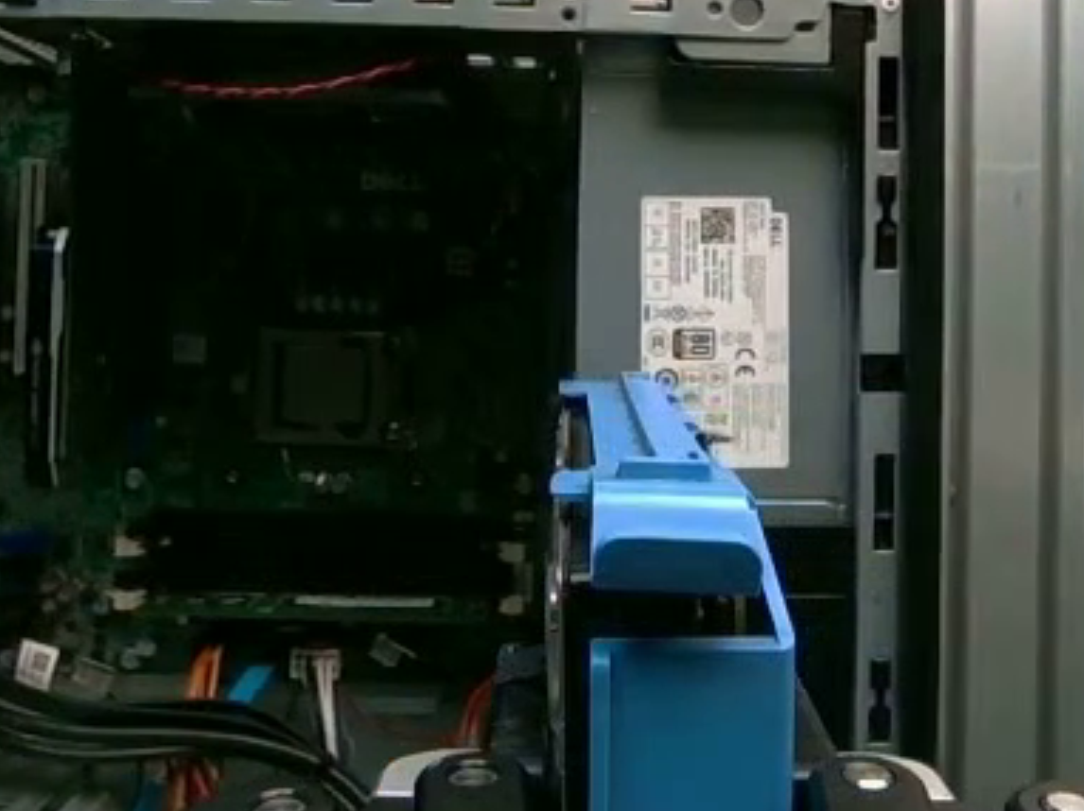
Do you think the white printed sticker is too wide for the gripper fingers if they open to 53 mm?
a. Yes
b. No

b

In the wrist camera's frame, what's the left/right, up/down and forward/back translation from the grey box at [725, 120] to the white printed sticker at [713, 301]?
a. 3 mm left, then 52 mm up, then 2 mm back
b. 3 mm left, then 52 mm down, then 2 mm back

b

